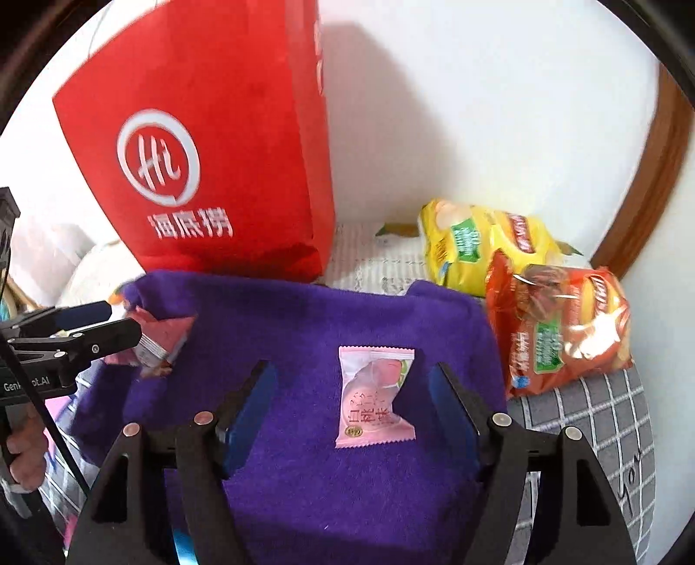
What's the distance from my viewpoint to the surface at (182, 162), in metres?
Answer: 0.141 m
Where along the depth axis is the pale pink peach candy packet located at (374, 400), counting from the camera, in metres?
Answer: 0.170 m
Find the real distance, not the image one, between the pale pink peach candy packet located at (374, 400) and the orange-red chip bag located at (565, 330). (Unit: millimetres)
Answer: 165 mm
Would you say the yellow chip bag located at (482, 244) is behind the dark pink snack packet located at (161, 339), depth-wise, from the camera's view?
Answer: yes
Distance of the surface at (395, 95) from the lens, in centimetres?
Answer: 20.8 cm
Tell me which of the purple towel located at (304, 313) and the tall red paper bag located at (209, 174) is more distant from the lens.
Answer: the purple towel
